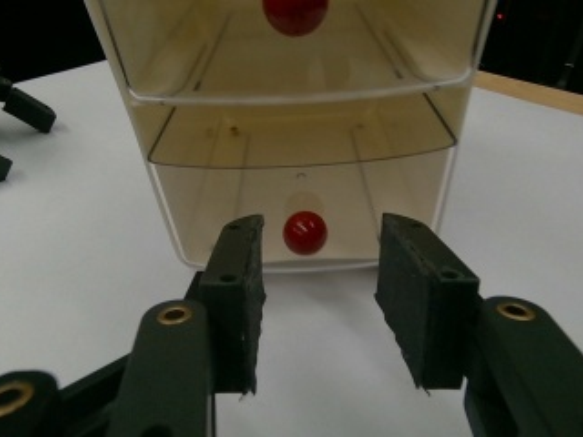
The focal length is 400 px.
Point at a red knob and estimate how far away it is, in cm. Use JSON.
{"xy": [306, 233], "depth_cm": 15.2}
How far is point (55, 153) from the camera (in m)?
0.330
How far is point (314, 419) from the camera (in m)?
0.156
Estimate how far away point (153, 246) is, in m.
0.239
